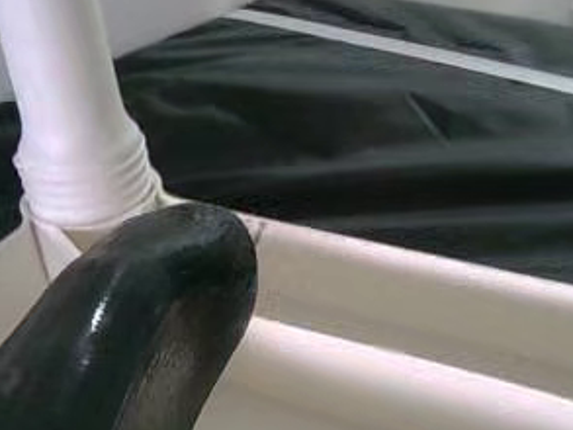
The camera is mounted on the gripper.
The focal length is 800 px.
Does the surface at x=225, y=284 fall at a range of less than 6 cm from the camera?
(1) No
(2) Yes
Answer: (1) No
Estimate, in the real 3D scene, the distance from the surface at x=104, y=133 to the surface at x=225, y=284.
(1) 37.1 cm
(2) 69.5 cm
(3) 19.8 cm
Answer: (3) 19.8 cm
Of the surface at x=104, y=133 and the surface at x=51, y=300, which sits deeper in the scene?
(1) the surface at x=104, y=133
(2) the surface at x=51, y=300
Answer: (1) the surface at x=104, y=133
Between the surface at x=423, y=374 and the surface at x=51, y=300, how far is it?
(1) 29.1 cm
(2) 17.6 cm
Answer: (2) 17.6 cm
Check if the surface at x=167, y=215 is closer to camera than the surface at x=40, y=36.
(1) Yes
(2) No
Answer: (1) Yes
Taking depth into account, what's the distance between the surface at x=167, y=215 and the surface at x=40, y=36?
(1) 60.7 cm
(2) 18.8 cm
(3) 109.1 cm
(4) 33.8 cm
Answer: (2) 18.8 cm
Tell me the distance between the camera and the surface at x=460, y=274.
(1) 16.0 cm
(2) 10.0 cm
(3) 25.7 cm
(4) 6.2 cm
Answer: (3) 25.7 cm
